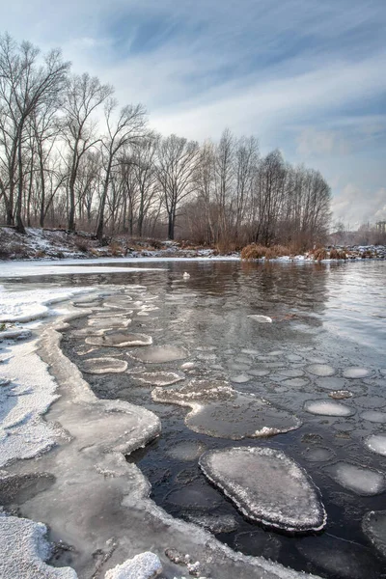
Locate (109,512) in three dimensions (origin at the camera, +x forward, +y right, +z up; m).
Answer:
(1.35, -0.33, -0.89)

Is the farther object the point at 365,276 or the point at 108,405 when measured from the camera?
the point at 365,276

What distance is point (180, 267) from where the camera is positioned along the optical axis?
1579cm

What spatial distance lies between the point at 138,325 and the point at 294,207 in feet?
138

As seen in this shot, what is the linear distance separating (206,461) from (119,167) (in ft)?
126

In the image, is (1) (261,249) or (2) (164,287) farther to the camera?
(1) (261,249)

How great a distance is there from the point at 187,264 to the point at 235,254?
11.2 m

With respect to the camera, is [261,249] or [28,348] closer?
[28,348]

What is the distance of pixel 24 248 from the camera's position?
58.1ft

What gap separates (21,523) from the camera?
4.13ft

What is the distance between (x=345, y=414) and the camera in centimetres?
221

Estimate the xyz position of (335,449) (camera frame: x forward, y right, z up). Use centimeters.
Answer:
(183, 77, -86)

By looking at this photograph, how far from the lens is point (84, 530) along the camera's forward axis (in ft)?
4.13

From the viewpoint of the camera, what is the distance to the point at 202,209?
36344 mm

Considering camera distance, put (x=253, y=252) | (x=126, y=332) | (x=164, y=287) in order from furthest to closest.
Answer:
(x=253, y=252), (x=164, y=287), (x=126, y=332)

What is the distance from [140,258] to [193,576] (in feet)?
75.9

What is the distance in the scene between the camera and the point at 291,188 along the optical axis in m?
40.4

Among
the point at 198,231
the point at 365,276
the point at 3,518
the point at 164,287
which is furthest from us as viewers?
the point at 198,231

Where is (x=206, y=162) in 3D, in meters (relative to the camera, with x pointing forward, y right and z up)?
(33.91, 1.30, 12.63)

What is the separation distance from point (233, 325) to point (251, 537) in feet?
11.2

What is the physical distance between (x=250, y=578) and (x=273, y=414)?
1188 mm

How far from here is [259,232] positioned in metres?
32.9

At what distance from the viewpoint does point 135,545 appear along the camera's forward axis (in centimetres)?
119
